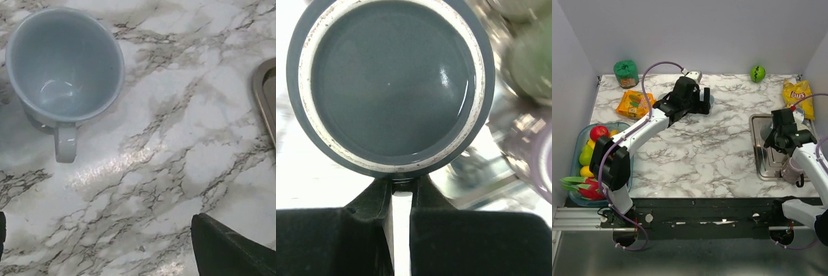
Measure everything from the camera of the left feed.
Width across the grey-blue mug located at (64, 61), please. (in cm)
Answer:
About 8.6 centimeters.
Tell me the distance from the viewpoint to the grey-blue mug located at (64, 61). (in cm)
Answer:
About 27.7 centimeters.
